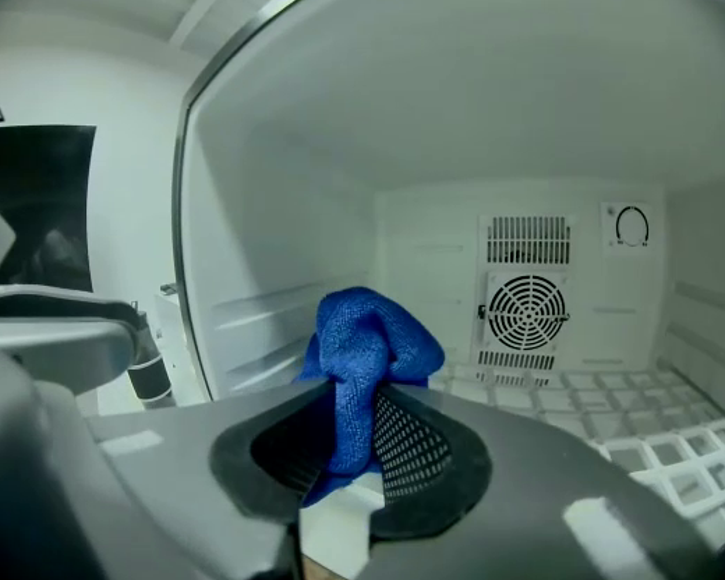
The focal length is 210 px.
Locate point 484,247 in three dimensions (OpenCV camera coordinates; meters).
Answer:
(0.129, -0.043, 0.202)

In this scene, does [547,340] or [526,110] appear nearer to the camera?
[526,110]

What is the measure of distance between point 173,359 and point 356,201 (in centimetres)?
65.4

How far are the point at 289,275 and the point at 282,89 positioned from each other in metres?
0.110

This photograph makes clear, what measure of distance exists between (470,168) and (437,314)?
0.523 feet

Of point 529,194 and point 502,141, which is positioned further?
point 529,194

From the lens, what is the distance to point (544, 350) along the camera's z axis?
182mm

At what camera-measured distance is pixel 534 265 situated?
0.180 metres

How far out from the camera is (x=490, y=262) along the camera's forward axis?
0.202 metres

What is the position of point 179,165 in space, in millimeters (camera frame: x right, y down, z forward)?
(-93, -61, 75)

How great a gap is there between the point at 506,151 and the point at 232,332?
0.225m

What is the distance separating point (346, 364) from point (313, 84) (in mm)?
126

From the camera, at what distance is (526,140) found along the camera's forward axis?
0.336 feet

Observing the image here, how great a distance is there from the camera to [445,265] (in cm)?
22.5

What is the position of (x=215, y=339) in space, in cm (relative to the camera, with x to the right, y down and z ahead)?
(-7.9, 2.8, 10.0)

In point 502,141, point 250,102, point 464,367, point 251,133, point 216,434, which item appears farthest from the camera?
point 464,367

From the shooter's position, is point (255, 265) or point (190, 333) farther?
point (255, 265)

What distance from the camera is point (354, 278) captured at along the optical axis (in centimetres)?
22.2

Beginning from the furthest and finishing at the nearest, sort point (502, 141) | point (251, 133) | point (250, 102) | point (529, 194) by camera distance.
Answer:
point (529, 194), point (502, 141), point (251, 133), point (250, 102)

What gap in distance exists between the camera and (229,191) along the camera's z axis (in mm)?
96

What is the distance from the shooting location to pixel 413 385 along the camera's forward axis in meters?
0.101

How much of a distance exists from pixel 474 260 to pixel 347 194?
0.149 meters

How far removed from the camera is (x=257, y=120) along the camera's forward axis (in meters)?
0.082
